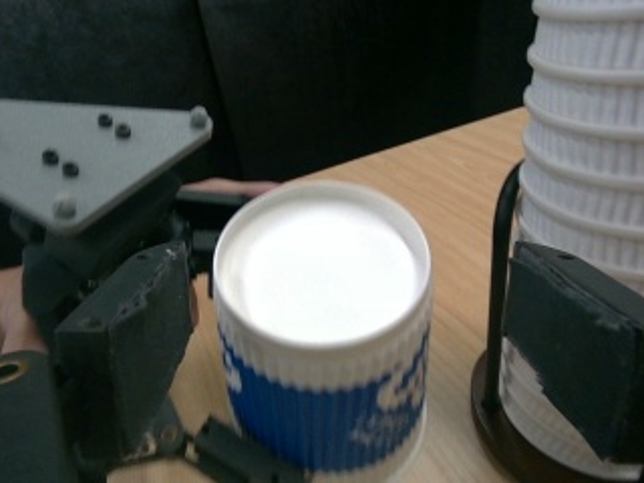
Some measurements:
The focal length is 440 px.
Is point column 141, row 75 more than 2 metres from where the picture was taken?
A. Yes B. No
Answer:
B. No
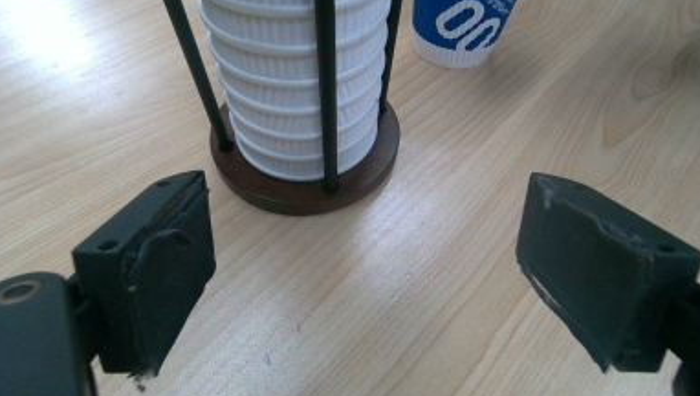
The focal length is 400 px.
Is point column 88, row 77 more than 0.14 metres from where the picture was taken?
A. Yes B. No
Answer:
A. Yes
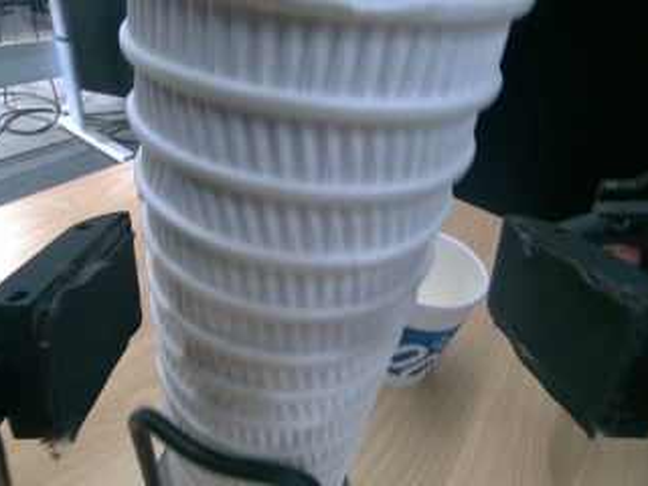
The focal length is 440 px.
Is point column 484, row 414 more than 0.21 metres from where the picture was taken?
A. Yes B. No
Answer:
A. Yes
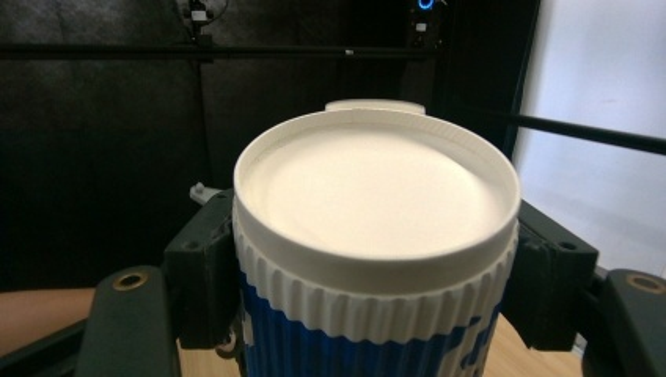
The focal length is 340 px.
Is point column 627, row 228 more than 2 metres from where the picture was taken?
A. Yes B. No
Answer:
B. No
